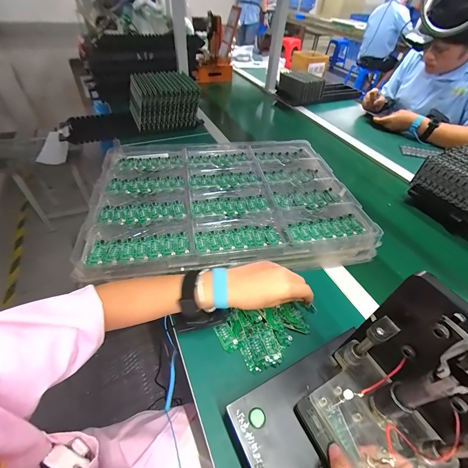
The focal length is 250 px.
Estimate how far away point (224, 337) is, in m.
0.378
